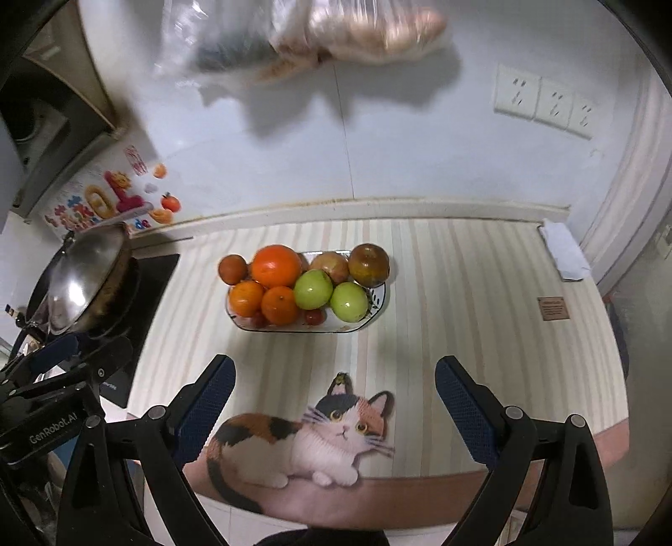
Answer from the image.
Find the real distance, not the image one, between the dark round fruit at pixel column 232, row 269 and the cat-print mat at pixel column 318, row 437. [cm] 30.0 cm
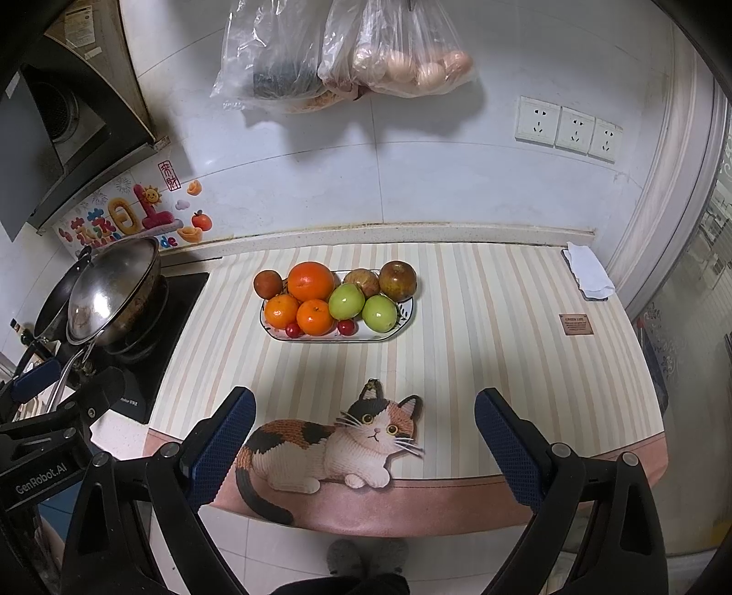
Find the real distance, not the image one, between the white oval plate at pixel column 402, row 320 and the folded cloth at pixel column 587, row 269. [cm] 44.7 cm
